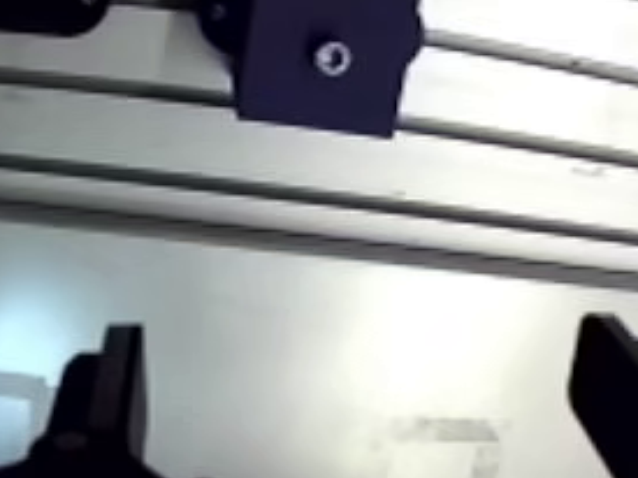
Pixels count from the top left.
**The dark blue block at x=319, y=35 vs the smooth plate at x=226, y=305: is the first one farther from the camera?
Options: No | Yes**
No

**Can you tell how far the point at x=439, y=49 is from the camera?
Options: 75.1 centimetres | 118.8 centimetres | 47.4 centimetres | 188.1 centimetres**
47.4 centimetres

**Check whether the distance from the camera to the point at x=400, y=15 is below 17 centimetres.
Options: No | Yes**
No

